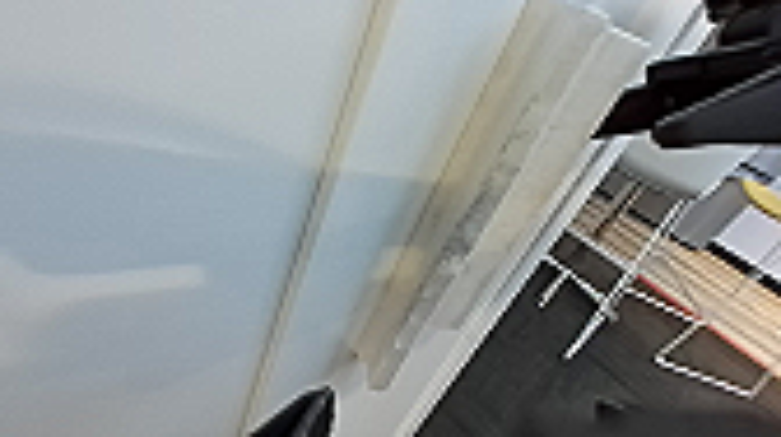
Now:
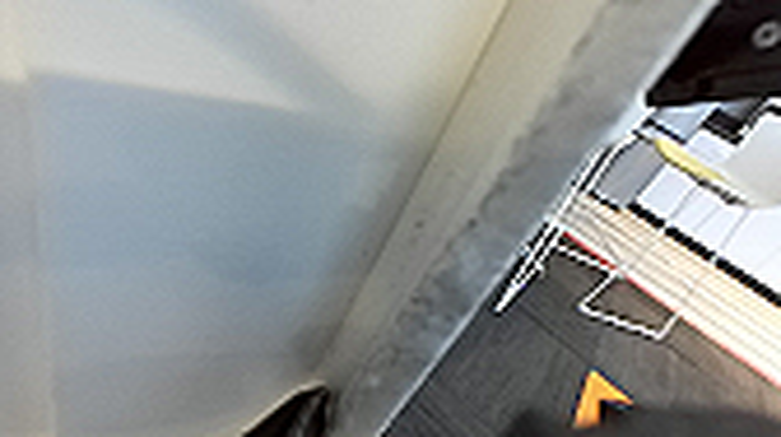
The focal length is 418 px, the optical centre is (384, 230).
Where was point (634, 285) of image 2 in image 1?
[720, 338]
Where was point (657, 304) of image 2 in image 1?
[748, 360]
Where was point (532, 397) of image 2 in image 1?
out of view
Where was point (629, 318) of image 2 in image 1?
[714, 373]
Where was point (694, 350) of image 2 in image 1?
out of view
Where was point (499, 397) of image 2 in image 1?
out of view
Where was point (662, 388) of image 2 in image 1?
out of view
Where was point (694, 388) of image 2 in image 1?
out of view
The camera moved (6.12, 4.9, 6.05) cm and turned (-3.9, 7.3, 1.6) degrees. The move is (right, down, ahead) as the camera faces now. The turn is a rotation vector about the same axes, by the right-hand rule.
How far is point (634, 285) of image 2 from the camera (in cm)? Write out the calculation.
Same point in image 1: (720, 338)
Lens distortion: small
Without the rotation = (720, 338) rotated by (3.9, -7.3, -1.6) degrees = (639, 292)
Parallax in y = 292 - 285 = 7 px, too small to triangulate
Depth by eye: about 232.6 cm
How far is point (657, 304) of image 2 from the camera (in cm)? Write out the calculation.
Same point in image 1: (748, 360)
Lens distortion: small
Without the rotation = (748, 360) rotated by (3.9, -7.3, -1.6) degrees = (661, 311)
Parallax in y = 311 - 304 = 7 px, too small to triangulate
Depth by eye: about 225.3 cm
